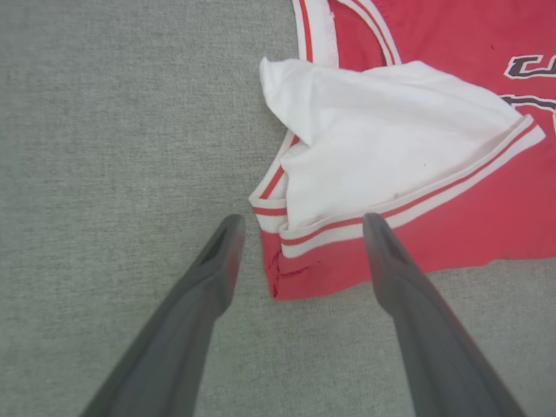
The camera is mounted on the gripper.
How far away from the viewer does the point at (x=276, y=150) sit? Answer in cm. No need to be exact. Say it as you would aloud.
seventeen centimetres
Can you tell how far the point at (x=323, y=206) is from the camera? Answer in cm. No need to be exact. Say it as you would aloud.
fifteen centimetres
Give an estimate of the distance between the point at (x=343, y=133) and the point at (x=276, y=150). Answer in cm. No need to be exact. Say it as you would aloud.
four centimetres
